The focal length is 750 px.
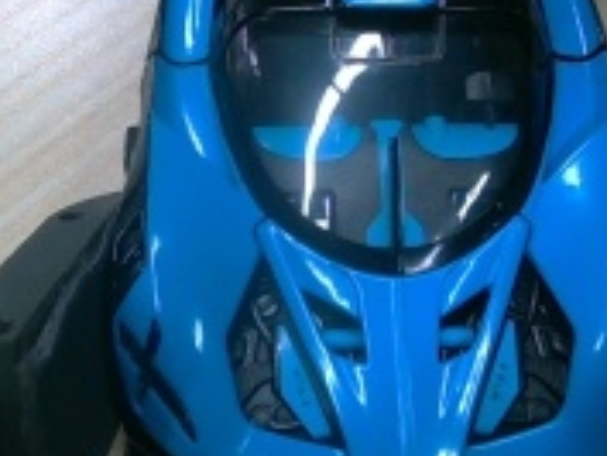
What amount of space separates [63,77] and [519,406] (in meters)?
0.095

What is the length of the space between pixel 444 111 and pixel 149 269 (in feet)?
0.120

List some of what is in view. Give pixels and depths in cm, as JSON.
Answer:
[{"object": "glossy blue toy car", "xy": [392, 210], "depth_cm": 8.0}]

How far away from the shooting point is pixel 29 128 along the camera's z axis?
4.92 inches

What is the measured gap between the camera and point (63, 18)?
0.136 m

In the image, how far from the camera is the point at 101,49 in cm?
13.3

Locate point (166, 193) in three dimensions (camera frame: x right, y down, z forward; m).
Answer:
(-0.015, -0.004, 0.082)

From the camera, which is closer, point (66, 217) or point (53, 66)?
point (66, 217)

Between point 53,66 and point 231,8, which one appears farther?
point 53,66

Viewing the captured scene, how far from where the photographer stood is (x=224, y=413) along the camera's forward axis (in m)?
0.075

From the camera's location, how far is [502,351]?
75mm

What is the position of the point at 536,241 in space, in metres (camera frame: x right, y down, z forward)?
(0.025, 0.001, 0.079)

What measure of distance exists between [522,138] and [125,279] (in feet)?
0.152

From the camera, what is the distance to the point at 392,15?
3.29 inches

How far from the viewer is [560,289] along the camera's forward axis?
3.03 inches

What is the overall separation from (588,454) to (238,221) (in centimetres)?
4.3

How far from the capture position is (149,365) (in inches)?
3.00
